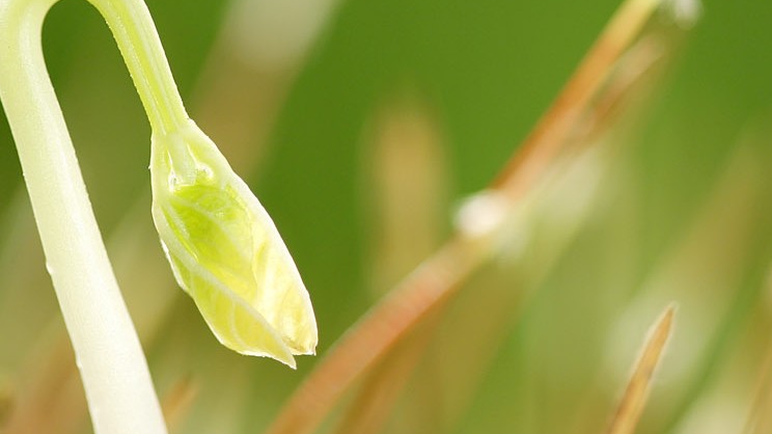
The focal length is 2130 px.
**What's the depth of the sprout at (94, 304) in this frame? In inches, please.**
3.5

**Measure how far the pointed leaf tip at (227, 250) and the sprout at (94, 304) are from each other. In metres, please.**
0.006

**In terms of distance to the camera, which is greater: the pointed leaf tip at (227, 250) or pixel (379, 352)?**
pixel (379, 352)

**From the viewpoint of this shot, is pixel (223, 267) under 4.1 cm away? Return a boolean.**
False

